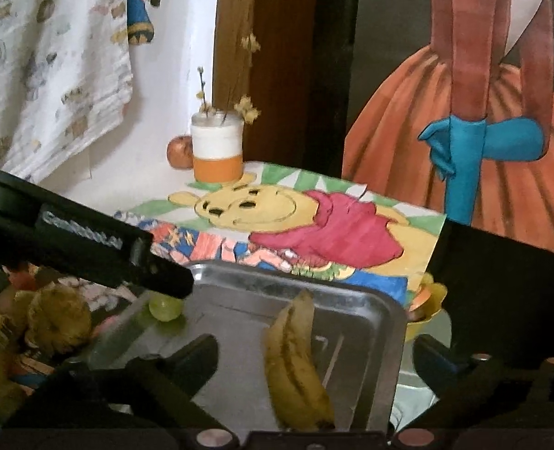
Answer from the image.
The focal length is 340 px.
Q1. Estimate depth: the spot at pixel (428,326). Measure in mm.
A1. 628 mm

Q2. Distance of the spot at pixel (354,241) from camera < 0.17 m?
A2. No

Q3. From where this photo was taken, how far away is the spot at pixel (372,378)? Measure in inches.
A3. 7.6 in

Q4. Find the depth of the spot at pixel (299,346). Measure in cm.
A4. 19.8 cm

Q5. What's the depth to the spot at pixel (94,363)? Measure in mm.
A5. 207 mm

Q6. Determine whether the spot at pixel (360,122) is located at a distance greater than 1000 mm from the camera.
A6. No

